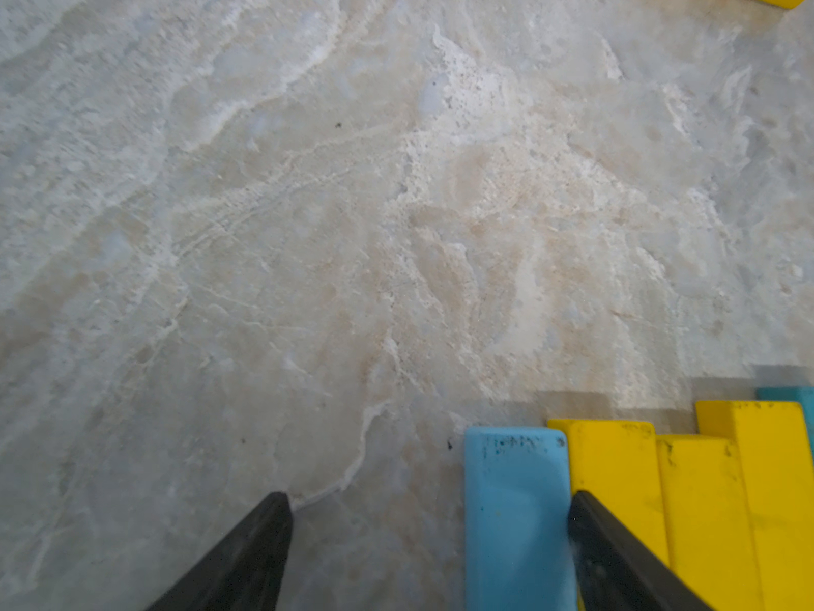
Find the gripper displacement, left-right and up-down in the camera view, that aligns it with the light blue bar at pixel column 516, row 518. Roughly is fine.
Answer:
right 1 inch; down 0 inches
